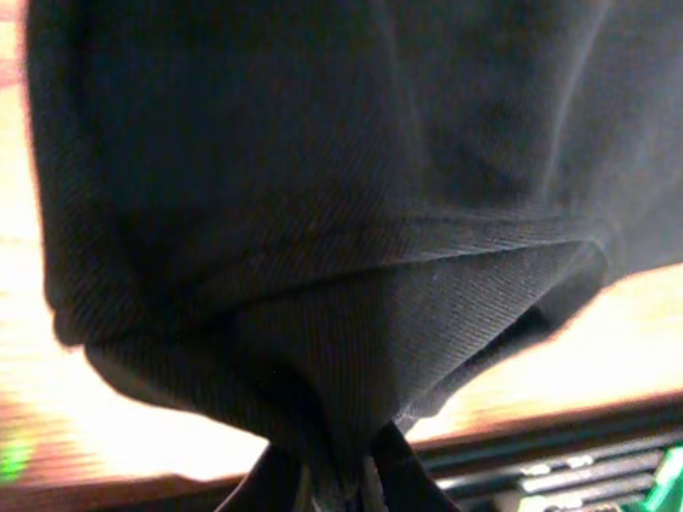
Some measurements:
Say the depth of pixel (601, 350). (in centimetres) 23.3cm.
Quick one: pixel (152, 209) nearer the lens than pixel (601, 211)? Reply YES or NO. YES.
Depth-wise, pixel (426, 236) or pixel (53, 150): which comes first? Pixel (53, 150).
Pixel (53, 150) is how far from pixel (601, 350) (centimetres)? 25.1cm.
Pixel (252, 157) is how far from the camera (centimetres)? 15.2cm.
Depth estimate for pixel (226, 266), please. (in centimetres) 15.8cm.
